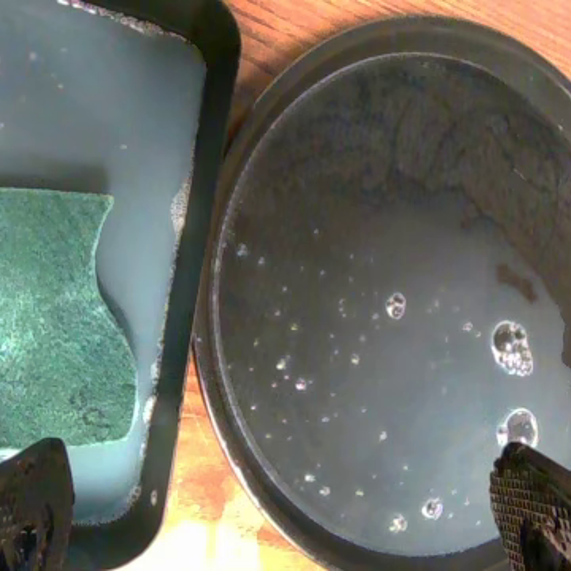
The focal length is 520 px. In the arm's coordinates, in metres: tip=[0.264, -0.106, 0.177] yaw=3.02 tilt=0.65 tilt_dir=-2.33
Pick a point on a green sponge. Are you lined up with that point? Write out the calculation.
Green sponge: pixel (13, 256)
Going straight down, the gripper lands at: (133, 369)
Offset right in the picture ≈ -0.056 m
Offset up in the picture ≈ 0.055 m
Picture right, in the arm's axes = (cos(yaw), sin(yaw)) = (cos(3.02), sin(3.02)) = (-0.993, 0.121)
Picture up, in the arm's axes = (-sin(yaw), cos(yaw)) = (-0.121, -0.993)
Move = offset right × picture right + offset up × picture up = -0.056 × (-0.993, 0.121) + 0.055 × (-0.121, -0.993) = (0.049, -0.061) m
Goal = tip + move = (0.264, -0.106) + (0.049, -0.061) = (0.313, -0.167) m
Distance to move = √(0.049² + (-0.061)²) = 0.078 m
Lined up (within 0.02 m)? 0.078 ≥ 0.02, so no
